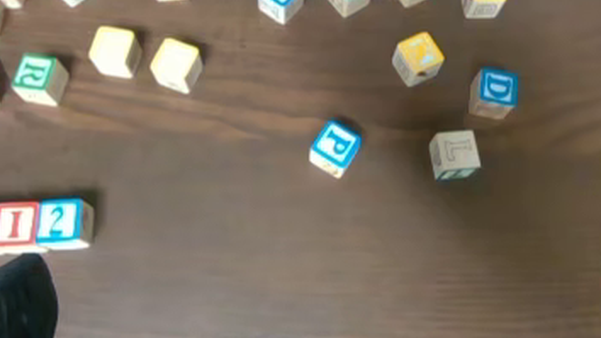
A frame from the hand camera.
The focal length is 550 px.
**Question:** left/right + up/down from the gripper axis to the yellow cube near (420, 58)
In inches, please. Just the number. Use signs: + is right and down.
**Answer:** [+3.1, +3.8]

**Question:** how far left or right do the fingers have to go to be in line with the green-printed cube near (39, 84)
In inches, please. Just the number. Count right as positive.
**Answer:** -8.8

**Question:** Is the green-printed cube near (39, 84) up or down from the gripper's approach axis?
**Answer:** down

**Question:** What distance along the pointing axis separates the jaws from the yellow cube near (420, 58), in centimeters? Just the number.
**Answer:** 35.9

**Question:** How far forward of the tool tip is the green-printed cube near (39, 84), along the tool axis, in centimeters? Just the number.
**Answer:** 32.1

